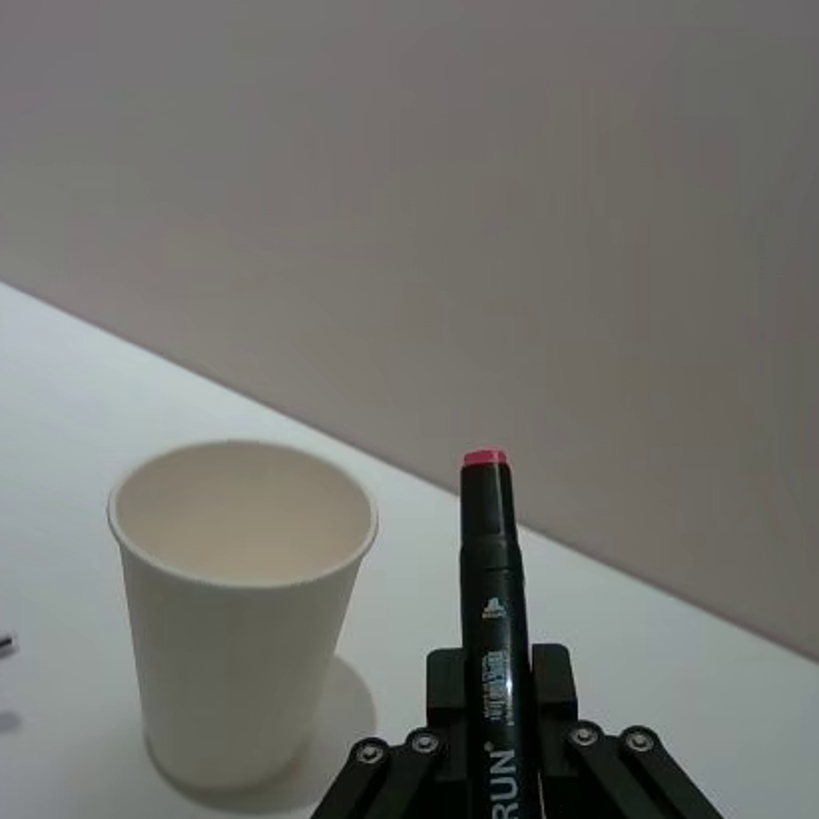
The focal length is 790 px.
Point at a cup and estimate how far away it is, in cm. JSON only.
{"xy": [234, 598], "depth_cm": 24.0}
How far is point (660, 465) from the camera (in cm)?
44.7
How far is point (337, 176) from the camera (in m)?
0.462
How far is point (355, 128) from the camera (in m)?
0.445
